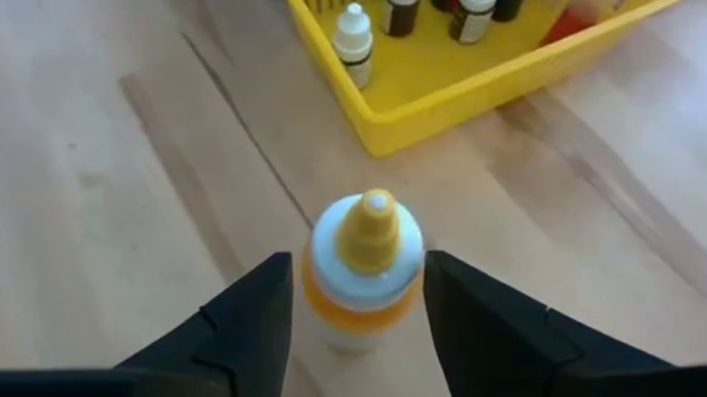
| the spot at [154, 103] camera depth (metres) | 0.235 |
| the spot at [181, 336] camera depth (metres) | 0.065 |
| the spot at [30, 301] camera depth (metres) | 0.193 |
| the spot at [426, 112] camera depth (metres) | 0.186 |
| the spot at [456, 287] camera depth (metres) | 0.088 |
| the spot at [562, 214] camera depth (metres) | 0.220 |
